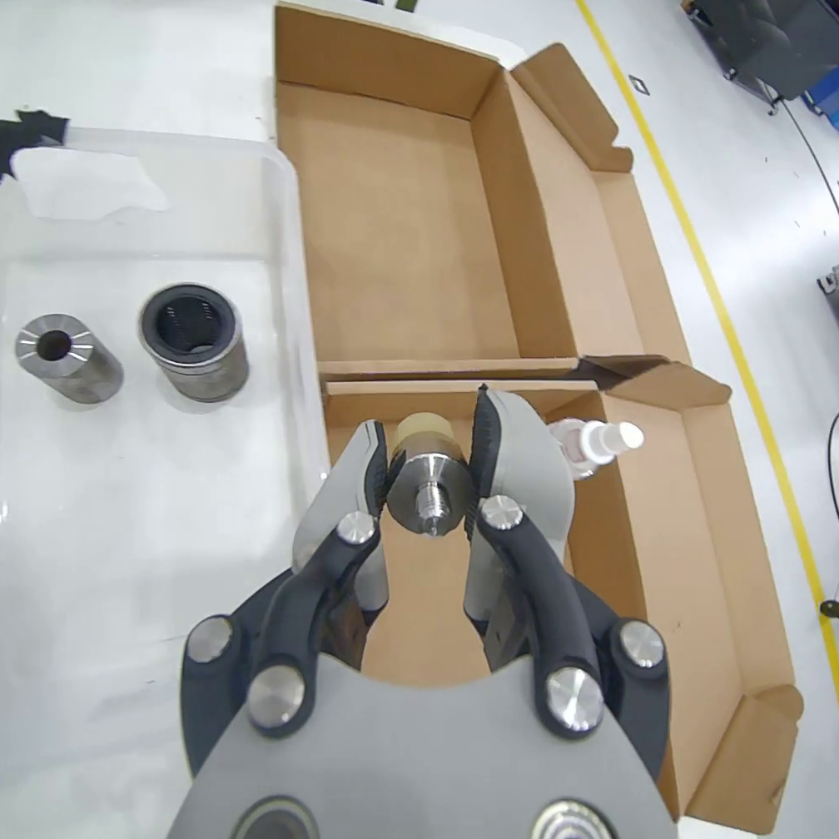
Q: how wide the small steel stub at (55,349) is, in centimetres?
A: 3.8 centimetres
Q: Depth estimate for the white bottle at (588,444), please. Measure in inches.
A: 9.2 inches
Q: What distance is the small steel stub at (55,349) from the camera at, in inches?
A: 8.4 inches
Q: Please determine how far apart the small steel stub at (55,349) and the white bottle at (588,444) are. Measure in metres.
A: 0.310 metres
